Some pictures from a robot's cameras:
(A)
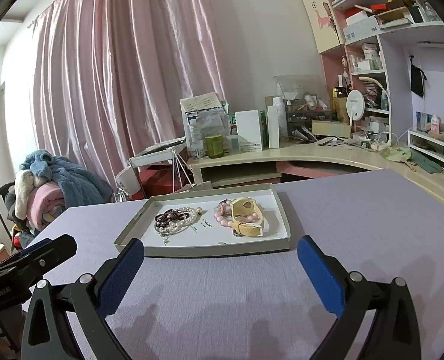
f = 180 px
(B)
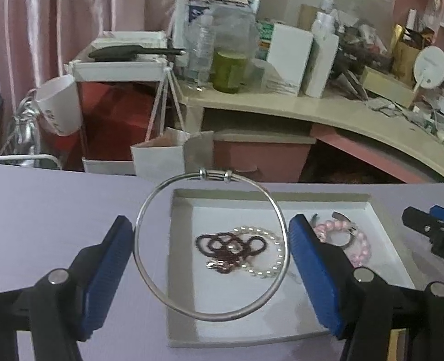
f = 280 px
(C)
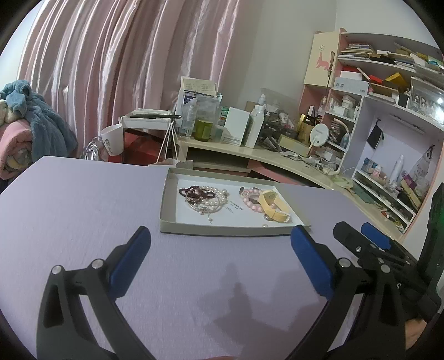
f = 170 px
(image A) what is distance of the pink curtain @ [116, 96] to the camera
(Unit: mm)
913 millimetres

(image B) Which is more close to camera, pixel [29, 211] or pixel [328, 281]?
pixel [328, 281]

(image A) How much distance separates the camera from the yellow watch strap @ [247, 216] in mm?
337 millimetres

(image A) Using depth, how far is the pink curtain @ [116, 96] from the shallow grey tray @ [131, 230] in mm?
964 millimetres

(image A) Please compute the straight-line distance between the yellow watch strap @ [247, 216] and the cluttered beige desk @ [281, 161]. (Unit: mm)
503 millimetres

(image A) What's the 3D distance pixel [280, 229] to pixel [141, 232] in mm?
272 millimetres

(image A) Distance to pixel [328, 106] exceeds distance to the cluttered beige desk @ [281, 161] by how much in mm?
186 millimetres

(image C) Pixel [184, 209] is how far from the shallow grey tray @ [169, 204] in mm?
31 millimetres

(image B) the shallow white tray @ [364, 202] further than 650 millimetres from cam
no

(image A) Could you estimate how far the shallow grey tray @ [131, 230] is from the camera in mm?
333 millimetres

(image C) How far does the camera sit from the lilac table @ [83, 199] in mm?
248 millimetres

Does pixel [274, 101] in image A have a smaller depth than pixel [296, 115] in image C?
yes

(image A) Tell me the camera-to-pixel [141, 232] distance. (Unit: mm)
348 millimetres

